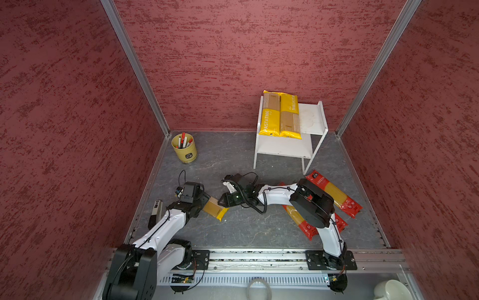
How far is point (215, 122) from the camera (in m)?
1.210
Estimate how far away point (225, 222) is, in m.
0.855
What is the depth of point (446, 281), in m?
0.603
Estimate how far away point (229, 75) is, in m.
0.944
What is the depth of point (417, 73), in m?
0.708
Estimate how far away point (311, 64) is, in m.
0.906
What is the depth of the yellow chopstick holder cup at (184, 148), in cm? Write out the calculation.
Edges: (180, 133), (189, 162)
Actual span ≈ 17.1 cm
Apparent span = sqrt((189 - 180)^2 + (162 - 133)^2) = 30 px
Focal length ≈ 180 px
Distance = focal length * actual span / apparent span = 180 * 17.1 / 30 = 102.6 cm
